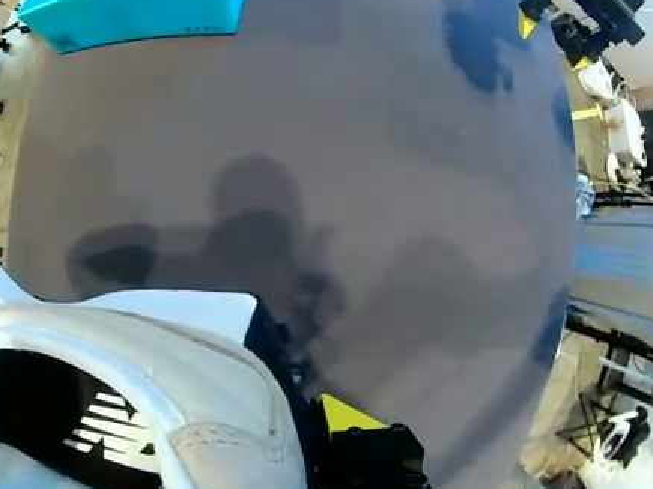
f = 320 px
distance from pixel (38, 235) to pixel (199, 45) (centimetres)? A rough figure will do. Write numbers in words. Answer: thirty-five centimetres
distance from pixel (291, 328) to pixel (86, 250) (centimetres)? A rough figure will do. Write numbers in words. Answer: thirty centimetres
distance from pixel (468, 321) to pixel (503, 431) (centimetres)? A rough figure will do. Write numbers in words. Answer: twenty-seven centimetres
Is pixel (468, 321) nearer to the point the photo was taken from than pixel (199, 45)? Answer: no
